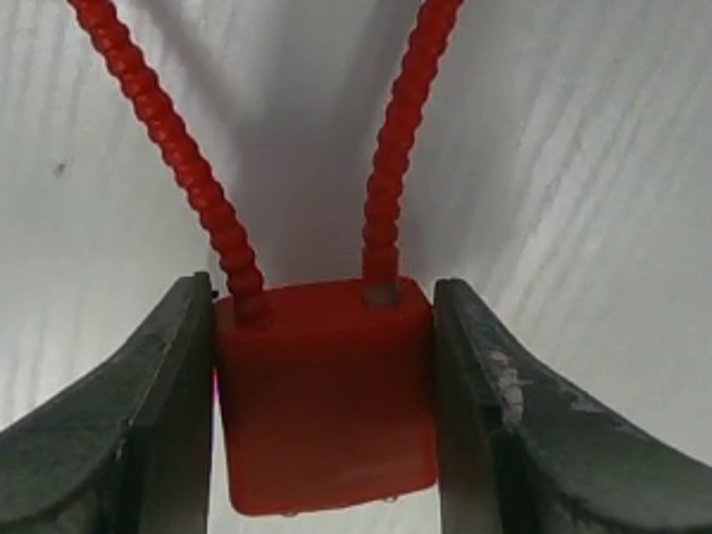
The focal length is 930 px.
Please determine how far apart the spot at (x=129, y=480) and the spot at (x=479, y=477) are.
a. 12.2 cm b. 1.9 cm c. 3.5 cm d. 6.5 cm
c
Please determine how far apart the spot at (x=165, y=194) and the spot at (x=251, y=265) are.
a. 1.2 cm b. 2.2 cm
b
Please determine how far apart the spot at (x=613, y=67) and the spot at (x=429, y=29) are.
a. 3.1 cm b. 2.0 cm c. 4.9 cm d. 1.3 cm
a
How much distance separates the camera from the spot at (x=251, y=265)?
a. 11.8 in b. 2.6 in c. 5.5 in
c
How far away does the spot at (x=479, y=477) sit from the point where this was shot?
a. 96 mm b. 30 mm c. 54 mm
a
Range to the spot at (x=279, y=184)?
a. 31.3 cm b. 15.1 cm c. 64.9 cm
b
